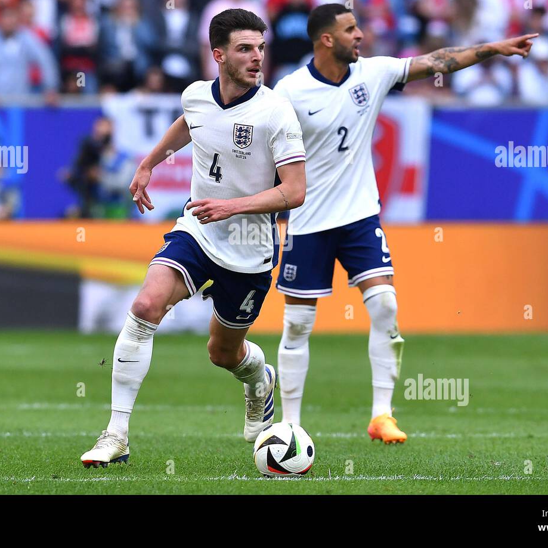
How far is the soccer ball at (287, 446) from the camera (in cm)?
687.9
